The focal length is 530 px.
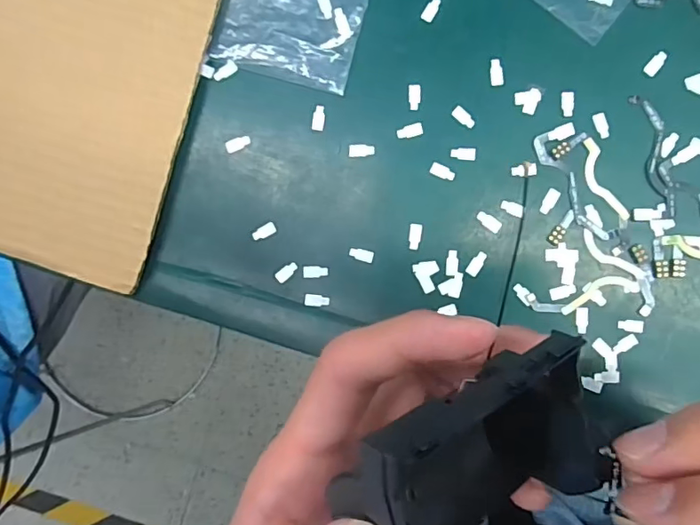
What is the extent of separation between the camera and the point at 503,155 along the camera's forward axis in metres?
0.22

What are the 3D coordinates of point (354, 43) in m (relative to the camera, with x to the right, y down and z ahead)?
(0.004, -0.096, 0.237)

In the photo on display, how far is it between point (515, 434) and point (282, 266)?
128 mm

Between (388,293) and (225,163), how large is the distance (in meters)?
0.09

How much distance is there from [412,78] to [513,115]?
4.7cm

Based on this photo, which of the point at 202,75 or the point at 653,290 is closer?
the point at 653,290

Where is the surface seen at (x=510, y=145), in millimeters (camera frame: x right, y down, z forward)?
(70, -51, 223)

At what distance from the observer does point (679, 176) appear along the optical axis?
0.21m

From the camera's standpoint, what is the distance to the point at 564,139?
0.22 meters

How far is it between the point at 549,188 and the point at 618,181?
0.03 meters

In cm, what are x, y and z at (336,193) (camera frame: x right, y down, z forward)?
(-0.5, -3.1, 23.9)

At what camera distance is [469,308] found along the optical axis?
0.738 ft

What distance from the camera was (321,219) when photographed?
0.788 feet

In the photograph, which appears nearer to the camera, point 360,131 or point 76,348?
point 360,131

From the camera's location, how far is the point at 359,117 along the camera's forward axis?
237 millimetres

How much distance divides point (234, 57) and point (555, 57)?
0.14m

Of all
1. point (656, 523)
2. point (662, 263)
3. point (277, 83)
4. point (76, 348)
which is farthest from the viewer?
point (76, 348)

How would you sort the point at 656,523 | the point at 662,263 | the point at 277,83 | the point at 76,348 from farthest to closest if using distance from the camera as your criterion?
the point at 76,348 > the point at 277,83 > the point at 662,263 > the point at 656,523

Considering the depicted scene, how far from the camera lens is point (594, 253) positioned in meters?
0.21

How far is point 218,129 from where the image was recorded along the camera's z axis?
0.25m

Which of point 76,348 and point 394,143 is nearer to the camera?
point 394,143

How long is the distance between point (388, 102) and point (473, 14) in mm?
53

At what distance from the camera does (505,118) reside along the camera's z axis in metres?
0.22
